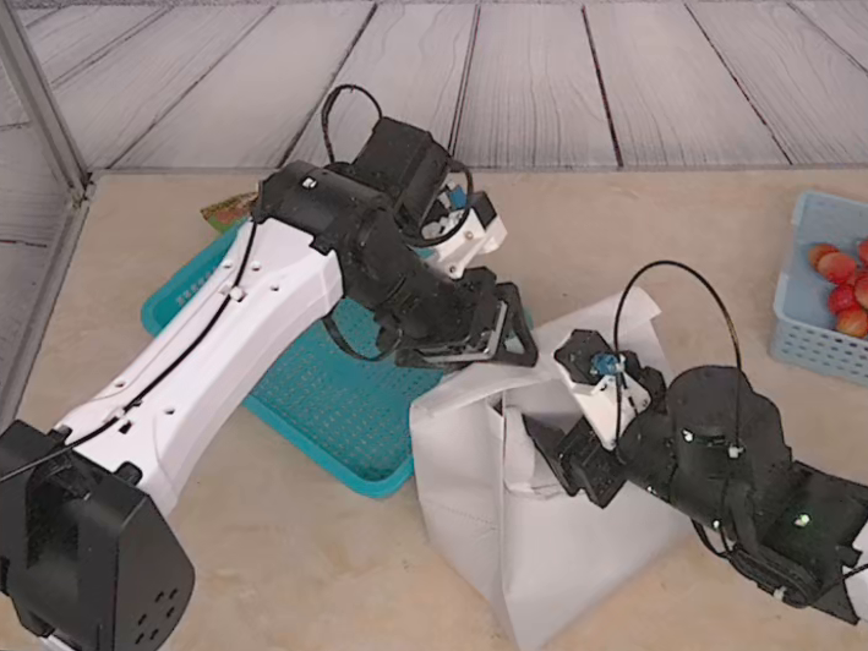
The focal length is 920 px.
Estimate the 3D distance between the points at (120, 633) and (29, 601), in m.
0.066
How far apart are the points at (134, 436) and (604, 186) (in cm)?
85.7
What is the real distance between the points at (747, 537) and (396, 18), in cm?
72.3
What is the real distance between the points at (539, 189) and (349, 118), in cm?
26.6
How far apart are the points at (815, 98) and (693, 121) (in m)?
0.156
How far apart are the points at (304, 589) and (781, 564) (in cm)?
47.8
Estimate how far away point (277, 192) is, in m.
0.586
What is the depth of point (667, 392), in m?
0.617
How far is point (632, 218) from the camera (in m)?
1.202
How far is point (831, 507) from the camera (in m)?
0.599
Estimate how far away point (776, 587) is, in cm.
59.5
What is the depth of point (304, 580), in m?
0.889
